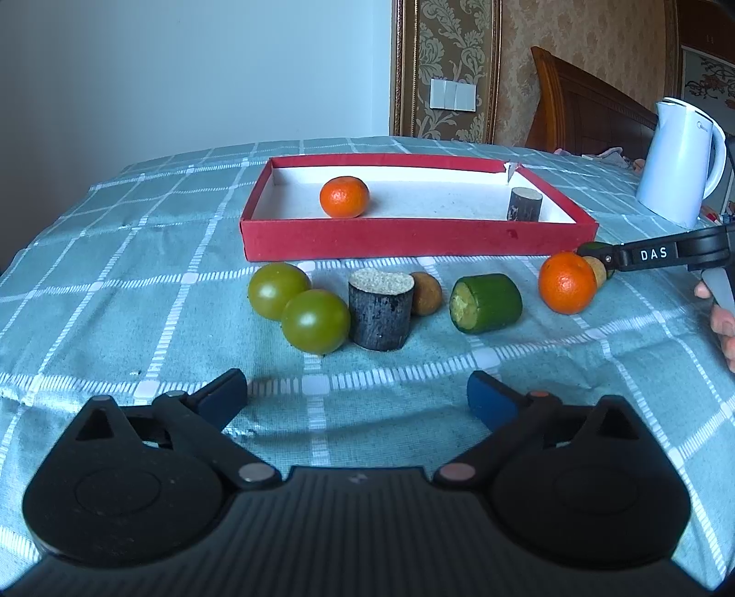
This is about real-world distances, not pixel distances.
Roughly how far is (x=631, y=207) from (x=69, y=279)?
777 millimetres

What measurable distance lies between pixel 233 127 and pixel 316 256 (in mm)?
711

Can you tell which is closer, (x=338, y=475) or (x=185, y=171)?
(x=338, y=475)

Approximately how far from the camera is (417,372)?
0.555 feet

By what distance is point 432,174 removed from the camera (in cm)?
40.7

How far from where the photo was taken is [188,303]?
8.32 inches

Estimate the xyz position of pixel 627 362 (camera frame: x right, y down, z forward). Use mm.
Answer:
(174, 46, 166)

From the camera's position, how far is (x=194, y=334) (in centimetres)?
18.7

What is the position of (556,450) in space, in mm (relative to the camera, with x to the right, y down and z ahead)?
(44, 35, 60)

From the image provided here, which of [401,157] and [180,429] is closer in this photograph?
[180,429]

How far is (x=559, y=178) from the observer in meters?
0.51

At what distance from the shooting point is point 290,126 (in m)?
0.83

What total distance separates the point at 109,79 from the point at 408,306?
89.7 centimetres

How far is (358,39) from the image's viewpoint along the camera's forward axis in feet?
2.47

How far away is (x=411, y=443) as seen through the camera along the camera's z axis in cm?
13.4

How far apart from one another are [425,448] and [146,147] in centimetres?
90.2

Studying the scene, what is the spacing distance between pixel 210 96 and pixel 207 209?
22.40 inches

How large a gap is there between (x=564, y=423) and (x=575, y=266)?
0.505 ft

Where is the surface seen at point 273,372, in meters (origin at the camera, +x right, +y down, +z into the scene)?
(-0.043, 0.042, 0.167)

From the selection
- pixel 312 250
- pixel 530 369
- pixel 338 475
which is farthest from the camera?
pixel 312 250

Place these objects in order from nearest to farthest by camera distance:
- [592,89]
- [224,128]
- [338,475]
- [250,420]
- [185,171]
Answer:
[338,475], [250,420], [185,171], [224,128], [592,89]

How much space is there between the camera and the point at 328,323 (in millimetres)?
161
